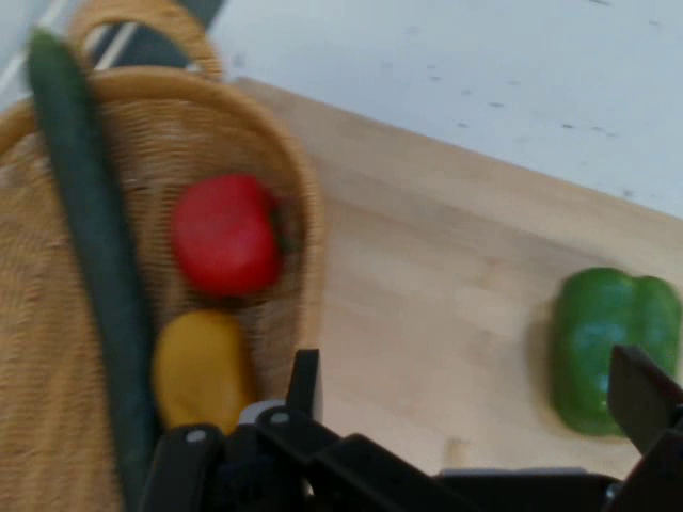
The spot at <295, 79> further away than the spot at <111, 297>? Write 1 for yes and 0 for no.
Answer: 1
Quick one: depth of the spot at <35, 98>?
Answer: Looks like 39.8 cm.
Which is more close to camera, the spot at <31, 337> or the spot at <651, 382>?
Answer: The spot at <651, 382> is in front.
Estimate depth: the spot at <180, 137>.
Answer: Somewhere near 45.1 cm.
